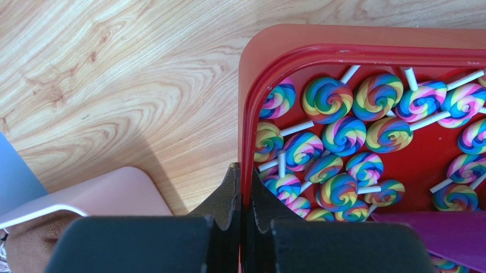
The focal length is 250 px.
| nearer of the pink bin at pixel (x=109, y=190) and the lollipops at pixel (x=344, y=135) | the lollipops |
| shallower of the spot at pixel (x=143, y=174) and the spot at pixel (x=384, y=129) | the spot at pixel (x=384, y=129) |
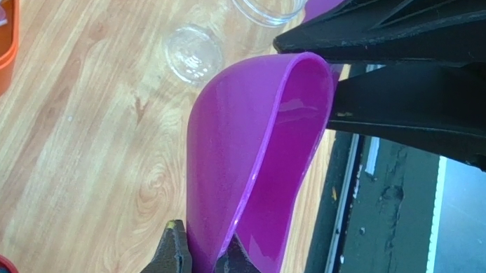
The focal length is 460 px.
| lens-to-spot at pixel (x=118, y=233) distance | 0.35 m |
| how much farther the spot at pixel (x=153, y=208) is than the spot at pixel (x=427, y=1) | 0.19 m |
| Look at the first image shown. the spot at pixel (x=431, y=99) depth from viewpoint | 0.15 m |
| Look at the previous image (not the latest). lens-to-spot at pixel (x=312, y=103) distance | 0.15 m |
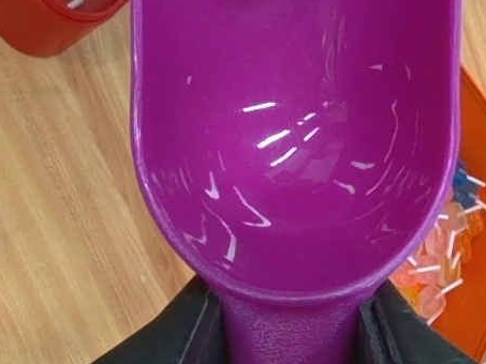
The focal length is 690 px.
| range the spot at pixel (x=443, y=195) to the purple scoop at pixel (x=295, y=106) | 0.03 m |
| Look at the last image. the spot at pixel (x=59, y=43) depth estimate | 0.32 m |
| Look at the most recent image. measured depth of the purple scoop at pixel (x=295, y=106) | 0.13 m |
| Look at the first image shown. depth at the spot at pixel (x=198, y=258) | 0.03 m |
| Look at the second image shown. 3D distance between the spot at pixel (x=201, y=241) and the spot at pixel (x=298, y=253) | 0.34 m |
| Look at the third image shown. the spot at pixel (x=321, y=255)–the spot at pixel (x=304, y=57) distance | 0.04 m |
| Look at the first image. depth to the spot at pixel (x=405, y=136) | 0.16 m |
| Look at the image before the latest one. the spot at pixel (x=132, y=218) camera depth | 0.36 m |
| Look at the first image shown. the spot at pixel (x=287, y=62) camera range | 0.09 m |
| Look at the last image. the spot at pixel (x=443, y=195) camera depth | 0.11 m |
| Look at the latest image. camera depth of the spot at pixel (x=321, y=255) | 0.12 m |
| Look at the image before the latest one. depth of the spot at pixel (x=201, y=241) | 0.11 m |
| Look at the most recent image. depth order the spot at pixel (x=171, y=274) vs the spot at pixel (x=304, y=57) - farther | the spot at pixel (x=171, y=274) |
